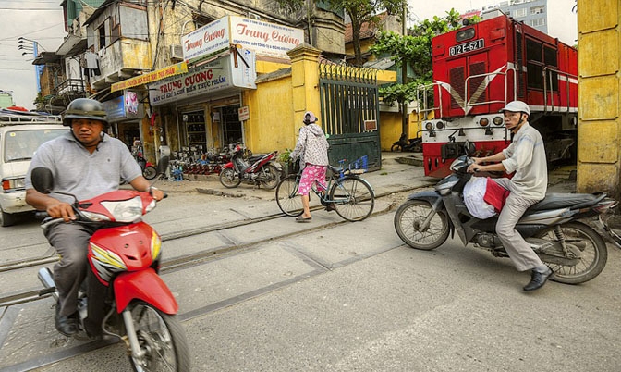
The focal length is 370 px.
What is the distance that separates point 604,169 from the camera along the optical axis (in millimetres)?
5234

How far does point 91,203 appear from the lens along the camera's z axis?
2.20 metres

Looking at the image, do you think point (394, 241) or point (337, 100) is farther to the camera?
point (337, 100)

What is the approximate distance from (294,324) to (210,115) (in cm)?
1217

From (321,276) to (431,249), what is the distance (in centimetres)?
148

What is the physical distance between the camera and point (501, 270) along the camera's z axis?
3.80 metres

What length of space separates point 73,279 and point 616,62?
6.78 metres

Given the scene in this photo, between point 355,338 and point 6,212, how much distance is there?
23.2 feet

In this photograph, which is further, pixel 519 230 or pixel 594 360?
pixel 519 230

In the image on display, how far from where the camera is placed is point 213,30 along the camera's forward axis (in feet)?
40.1

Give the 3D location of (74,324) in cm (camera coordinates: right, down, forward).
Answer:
(-157, 92, 247)

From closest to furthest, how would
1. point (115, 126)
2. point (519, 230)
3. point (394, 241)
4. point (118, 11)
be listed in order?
point (519, 230) → point (394, 241) → point (118, 11) → point (115, 126)

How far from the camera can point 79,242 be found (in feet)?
7.67

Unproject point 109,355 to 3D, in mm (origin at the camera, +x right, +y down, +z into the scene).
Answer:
(-1395, 1177, 2582)

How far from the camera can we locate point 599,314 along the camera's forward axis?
9.46 ft

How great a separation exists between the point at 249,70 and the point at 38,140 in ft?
18.5

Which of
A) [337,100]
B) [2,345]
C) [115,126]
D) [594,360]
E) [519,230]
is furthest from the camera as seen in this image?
[115,126]

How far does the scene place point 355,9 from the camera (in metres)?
15.0

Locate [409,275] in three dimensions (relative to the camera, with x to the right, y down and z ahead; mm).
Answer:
(1005, 902, 3764)

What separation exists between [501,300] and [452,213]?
1.09 m

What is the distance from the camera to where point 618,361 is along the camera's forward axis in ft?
7.54

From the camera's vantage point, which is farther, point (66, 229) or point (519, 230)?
point (519, 230)

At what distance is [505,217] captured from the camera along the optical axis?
11.3 feet
